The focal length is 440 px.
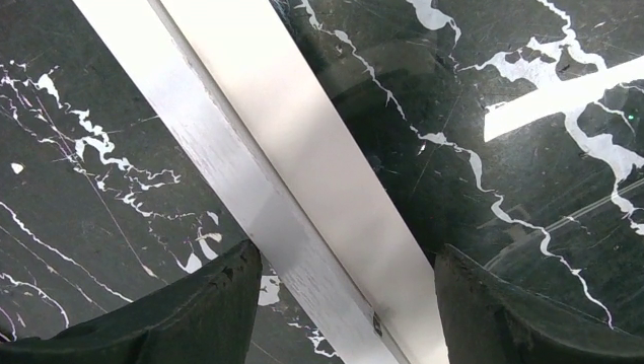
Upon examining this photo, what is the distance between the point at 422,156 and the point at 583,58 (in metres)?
0.058

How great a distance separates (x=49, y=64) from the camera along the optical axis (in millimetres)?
154

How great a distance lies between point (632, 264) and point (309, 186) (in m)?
0.122

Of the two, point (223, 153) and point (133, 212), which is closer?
point (223, 153)

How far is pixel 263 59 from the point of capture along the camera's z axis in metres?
0.129

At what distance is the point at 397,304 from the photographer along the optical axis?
14.9 cm

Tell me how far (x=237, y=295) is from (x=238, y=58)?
0.067 meters

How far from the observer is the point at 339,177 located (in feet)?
0.449

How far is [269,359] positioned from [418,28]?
0.479ft

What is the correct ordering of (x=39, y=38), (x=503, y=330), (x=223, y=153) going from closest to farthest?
(x=503, y=330) → (x=223, y=153) → (x=39, y=38)

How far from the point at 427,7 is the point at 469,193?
2.46 inches

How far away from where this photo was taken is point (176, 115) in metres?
0.128

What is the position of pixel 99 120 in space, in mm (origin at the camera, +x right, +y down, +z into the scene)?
(-77, -22, 159)

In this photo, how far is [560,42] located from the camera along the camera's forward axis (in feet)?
0.423

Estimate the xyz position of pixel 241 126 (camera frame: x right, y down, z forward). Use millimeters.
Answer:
(-23, -16, 132)

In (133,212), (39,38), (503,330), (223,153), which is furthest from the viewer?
(133,212)

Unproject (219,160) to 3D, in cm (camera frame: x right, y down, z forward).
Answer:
(-3.0, -0.6, 13.1)

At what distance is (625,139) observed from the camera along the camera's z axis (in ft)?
0.446

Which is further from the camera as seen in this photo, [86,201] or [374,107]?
[86,201]

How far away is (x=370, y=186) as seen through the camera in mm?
137

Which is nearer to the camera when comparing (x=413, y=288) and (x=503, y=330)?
(x=503, y=330)

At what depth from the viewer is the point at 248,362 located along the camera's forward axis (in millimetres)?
192
